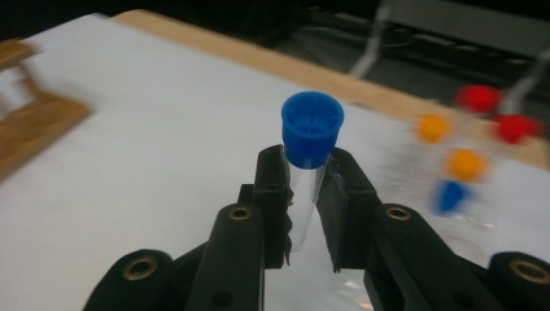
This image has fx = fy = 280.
[request] Depth to the point at (245, 145), please. Report lengths in inches. A rough figure will do. Say it as you would aloud.
[reply] Thirteen inches.
[request] Please report how much more distance separates the camera from the point at (142, 119) than from the blue cap at pixel (311, 126). Report lengths in inches. A rough figure will do. Say it as you would aloud.
[reply] Eleven inches.
[request] What's the depth to the point at (271, 132) (inches)? A rough figure will do. Say it as you would aloud.
[reply] Fourteen inches.
[request] Is the point at (248, 178) nearer than 17 inches to the camera or not? Return a boolean.
[reply] True
[request] The point at (306, 288) closer than 21 inches to the lens? Return a boolean.
[reply] True
[request] Okay, the point at (391, 222) versus the point at (474, 228): which one's closer to the camera?
[reply] The point at (391, 222).
[request] Say how far the point at (248, 178) is from the blue cap at pixel (311, 126). Report lengths in inches. A rough figure will do. Say it as you would aloud.
[reply] Nine inches.
